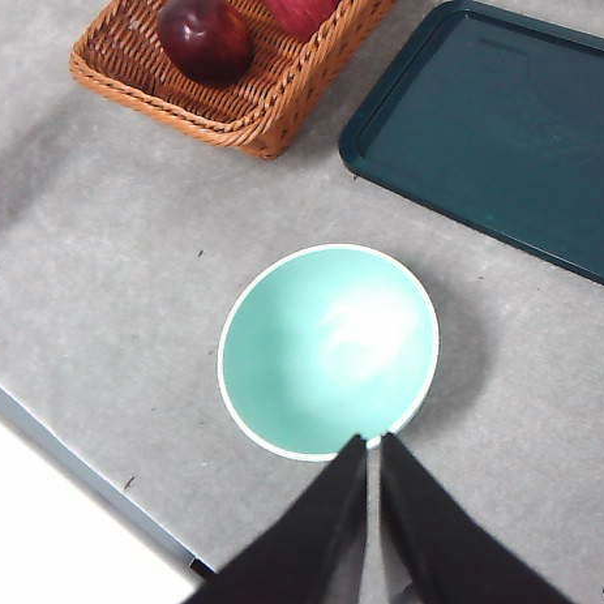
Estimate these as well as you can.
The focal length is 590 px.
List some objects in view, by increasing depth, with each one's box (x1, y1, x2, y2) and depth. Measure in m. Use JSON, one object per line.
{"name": "mint green bowl", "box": [218, 244, 440, 461], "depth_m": 0.370}
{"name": "dark red apple", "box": [157, 0, 253, 87], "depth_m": 0.420}
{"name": "brown wicker basket", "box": [69, 0, 394, 159], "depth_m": 0.459}

